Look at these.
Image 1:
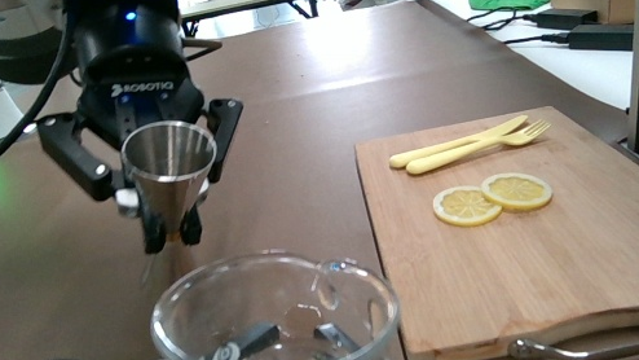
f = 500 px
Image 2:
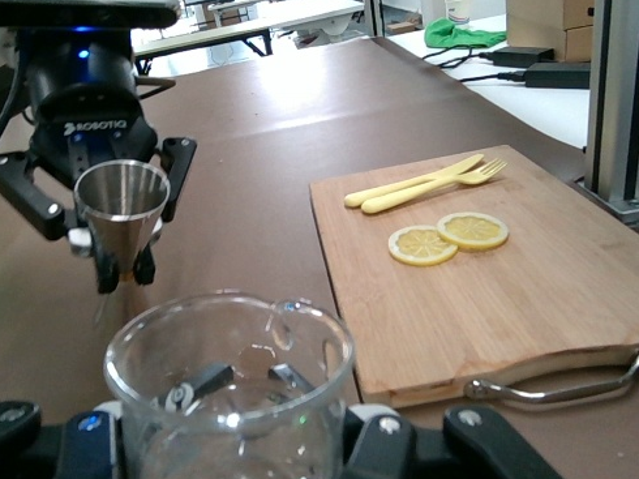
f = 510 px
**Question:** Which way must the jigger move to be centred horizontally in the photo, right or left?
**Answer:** right

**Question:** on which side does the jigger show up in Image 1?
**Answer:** left

